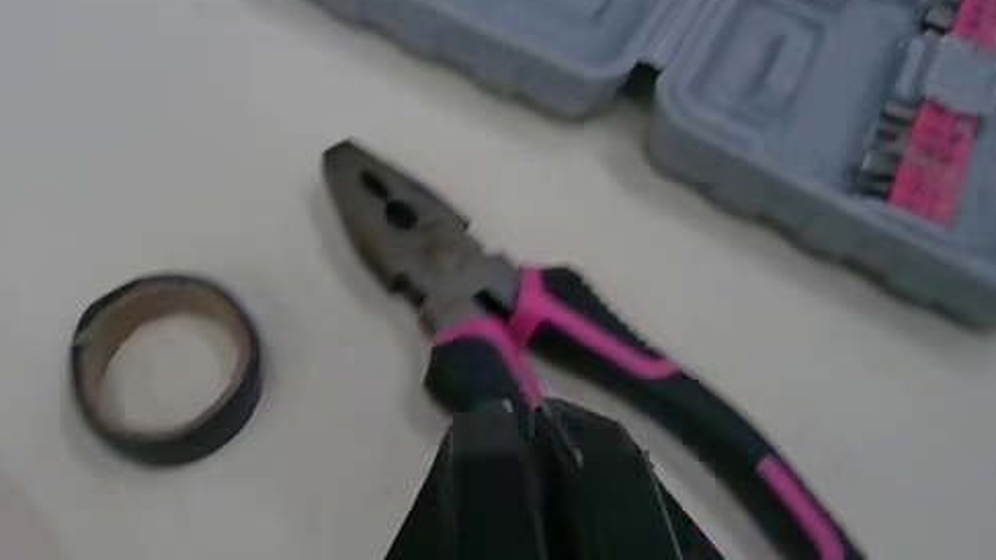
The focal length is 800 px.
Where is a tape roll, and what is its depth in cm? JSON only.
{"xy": [154, 296], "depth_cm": 18.9}
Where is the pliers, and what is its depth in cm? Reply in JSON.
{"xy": [486, 310], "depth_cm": 19.1}
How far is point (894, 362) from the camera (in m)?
0.209
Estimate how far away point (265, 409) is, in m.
0.189
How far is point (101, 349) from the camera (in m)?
0.186
